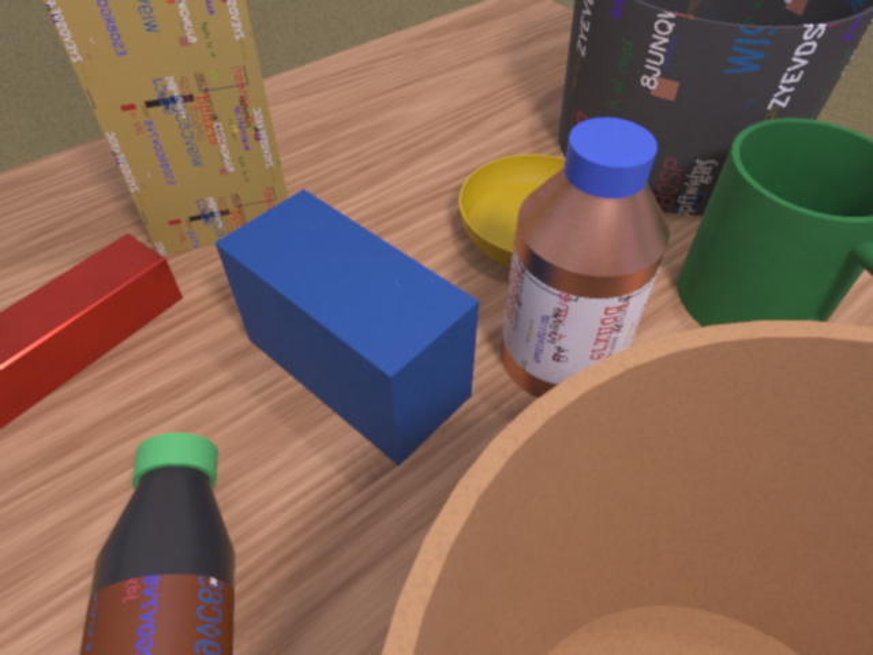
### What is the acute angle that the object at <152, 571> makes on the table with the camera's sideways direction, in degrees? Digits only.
80

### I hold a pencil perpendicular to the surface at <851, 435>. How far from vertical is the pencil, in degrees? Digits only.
86

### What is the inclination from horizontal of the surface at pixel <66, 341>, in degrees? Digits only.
90

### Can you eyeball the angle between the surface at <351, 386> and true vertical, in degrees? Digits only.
0

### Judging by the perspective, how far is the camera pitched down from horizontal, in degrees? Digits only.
50

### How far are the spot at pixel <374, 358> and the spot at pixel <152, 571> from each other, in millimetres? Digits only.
98

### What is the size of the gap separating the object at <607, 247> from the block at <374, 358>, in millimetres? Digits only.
22

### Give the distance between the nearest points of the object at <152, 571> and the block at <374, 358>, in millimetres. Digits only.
50

